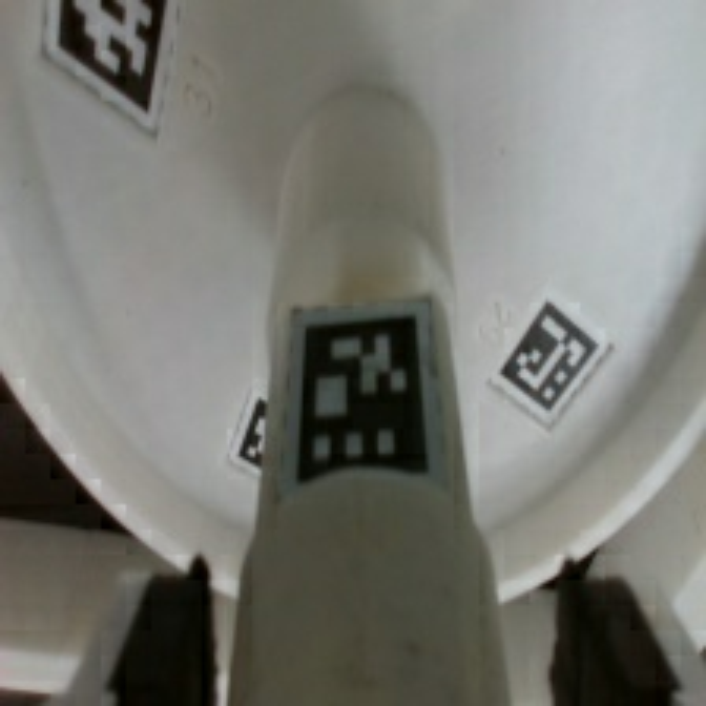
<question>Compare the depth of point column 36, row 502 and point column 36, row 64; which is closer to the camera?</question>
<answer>point column 36, row 64</answer>
